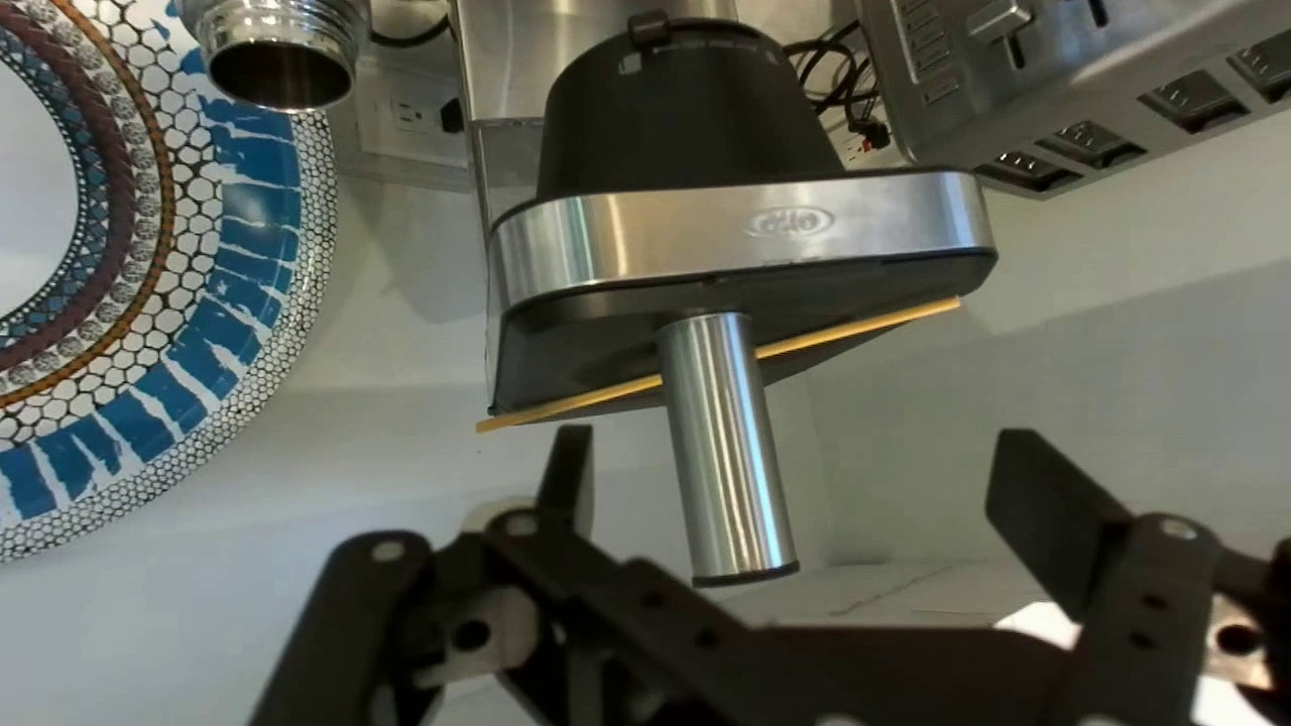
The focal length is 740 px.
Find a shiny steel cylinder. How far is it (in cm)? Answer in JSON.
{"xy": [729, 455], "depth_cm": 21.9}
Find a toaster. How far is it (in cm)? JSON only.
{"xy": [1089, 71], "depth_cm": 44.1}
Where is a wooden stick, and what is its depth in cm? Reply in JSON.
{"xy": [857, 328], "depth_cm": 27.0}
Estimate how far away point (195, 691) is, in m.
0.470
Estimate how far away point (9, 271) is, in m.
0.392
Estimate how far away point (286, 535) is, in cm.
52.1
